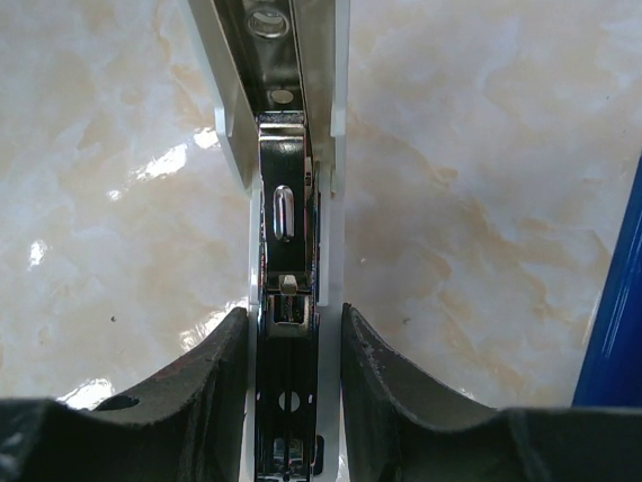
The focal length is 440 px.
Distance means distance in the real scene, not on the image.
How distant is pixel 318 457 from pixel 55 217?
0.534ft

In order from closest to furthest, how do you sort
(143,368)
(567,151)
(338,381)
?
1. (338,381)
2. (567,151)
3. (143,368)

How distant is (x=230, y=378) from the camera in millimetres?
85

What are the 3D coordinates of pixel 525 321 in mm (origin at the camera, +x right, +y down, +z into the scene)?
(79, 31, 170)

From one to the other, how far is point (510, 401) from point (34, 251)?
219 millimetres

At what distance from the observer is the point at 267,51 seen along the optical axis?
0.086 m

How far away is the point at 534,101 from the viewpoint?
6.71 inches

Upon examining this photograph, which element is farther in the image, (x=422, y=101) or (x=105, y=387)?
(x=105, y=387)

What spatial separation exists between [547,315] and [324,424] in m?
0.119

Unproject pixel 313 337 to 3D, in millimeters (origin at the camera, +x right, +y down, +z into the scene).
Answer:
(-2, 25, 116)

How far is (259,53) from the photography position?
0.087m

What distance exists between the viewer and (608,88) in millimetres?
167

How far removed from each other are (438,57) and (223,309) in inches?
5.30

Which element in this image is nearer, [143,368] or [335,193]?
[335,193]

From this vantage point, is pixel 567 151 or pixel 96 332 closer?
pixel 567 151

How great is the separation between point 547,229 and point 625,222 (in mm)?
26

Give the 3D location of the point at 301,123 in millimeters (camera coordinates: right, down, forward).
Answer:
(-4, -26, 98)

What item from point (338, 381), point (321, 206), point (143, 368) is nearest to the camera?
point (338, 381)

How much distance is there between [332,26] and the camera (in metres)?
0.082

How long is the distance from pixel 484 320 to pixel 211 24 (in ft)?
0.469

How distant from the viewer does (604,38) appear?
0.167 m

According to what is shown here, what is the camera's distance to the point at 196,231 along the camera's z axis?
0.625ft

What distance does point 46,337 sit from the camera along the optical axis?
201 millimetres
